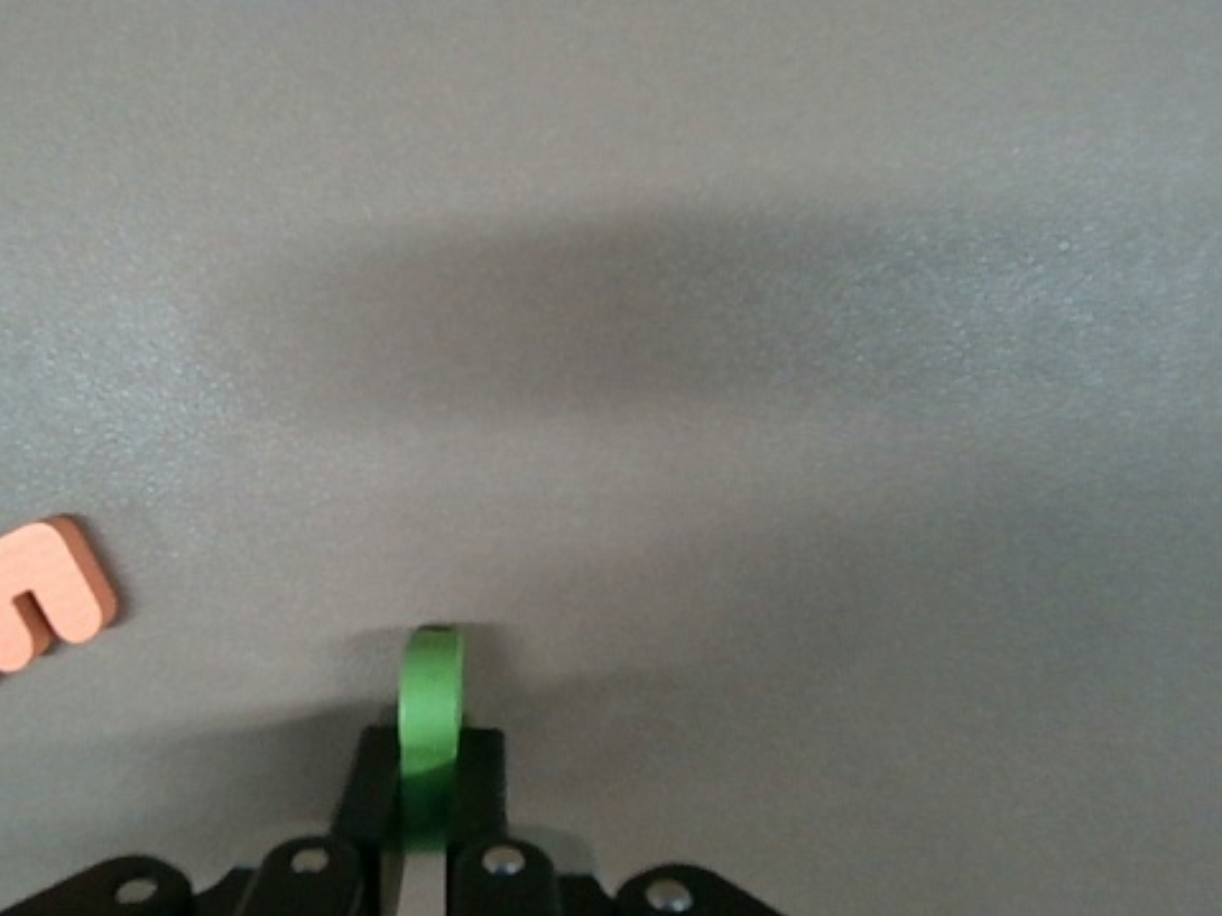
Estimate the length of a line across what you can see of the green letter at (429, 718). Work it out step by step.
True size ~ 3.2 cm
Endpoints: (429, 628), (429, 848)
Size in the image = 848 - 628 = 220 px
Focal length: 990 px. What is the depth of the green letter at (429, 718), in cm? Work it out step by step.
Distance from the camera = focal length * true size / size in the image = 990 * 3.2 / 220 = 14.4 cm
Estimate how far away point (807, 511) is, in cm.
16.4
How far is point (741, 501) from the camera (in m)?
0.163
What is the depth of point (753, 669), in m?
0.166
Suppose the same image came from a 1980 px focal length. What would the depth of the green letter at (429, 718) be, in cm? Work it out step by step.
Distance from the camera = focal length * true size / size in the image = 1980 * 3.2 / 220 = 28.8 cm
